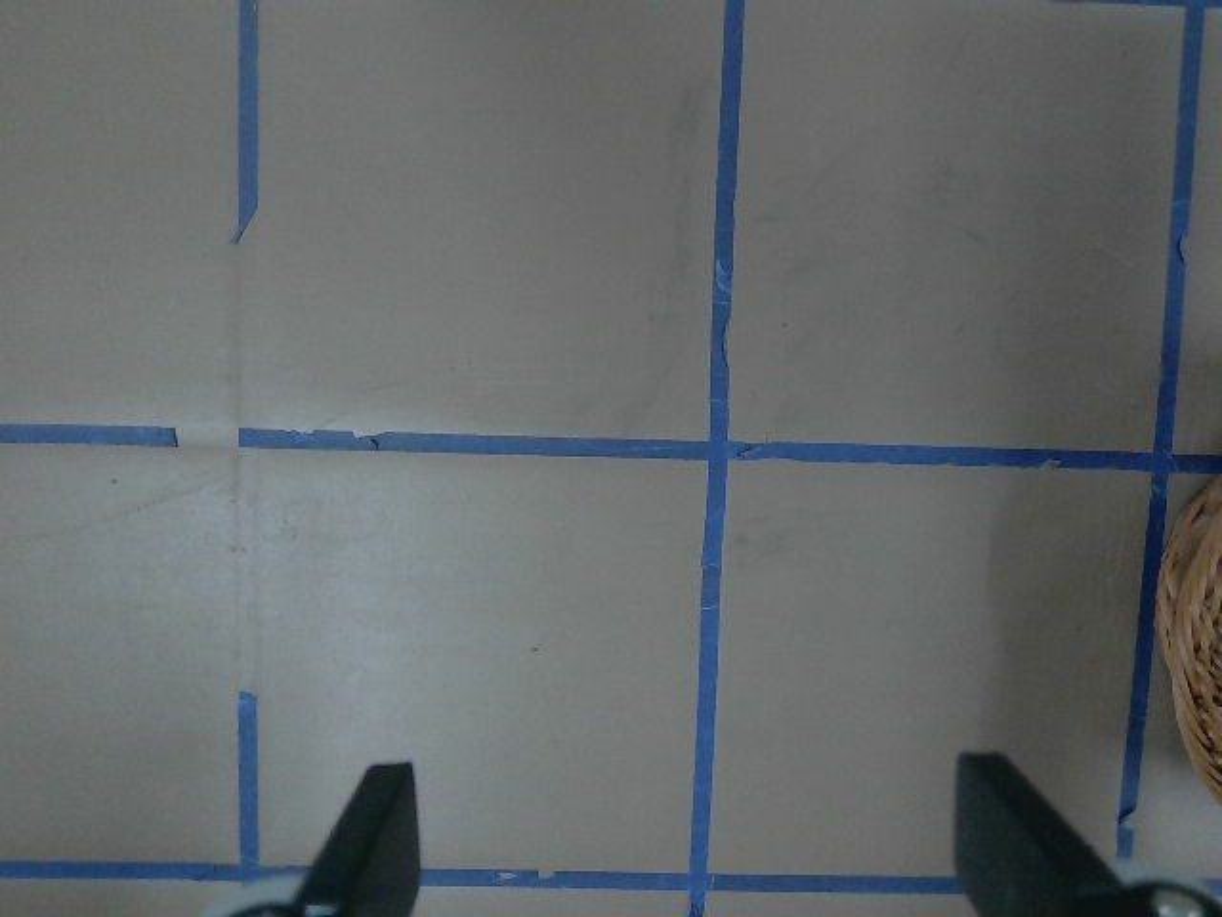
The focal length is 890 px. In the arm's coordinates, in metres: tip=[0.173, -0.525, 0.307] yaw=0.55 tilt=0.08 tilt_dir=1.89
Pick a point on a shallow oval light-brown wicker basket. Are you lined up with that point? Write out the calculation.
Shallow oval light-brown wicker basket: at (1190, 577)
Where the gripper would land: (629, 550)
Gap right in the picture ~ 0.262 m
Gap up in the picture ~ -0.012 m
Picture right, in the arm's axes = (cos(yaw), sin(yaw)) = (cos(0.55), sin(0.55)) = (0.853, 0.523)
Picture up, in the arm's axes = (-sin(yaw), cos(yaw)) = (-0.523, 0.853)
Move = gap right * picture right + gap up * picture up = 0.262 * (0.853, 0.523) + (-0.012) * (-0.523, 0.853) = (0.230, 0.127) m
Target = tip + move = (0.173, -0.525) + (0.230, 0.127) = (0.403, -0.398) m
Length of the move = sqrt(0.230**2 + 0.127**2) = 0.263 m
Lined up (within 0.02 m)? 0.263 >= 0.02, so no
